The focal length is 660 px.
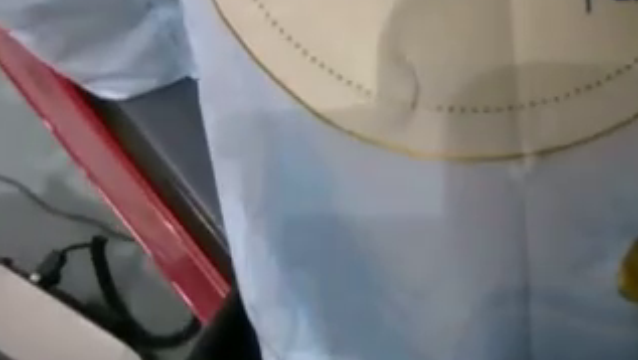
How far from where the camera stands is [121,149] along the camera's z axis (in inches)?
11.25

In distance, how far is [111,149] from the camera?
283mm

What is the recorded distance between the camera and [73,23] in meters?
0.218

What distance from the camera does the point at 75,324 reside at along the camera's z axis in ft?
2.928

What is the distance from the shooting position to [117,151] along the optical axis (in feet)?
0.931

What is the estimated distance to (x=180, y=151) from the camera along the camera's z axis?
282 millimetres

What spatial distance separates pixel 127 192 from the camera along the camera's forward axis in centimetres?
29.3

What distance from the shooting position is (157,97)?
287mm

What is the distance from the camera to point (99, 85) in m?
0.270
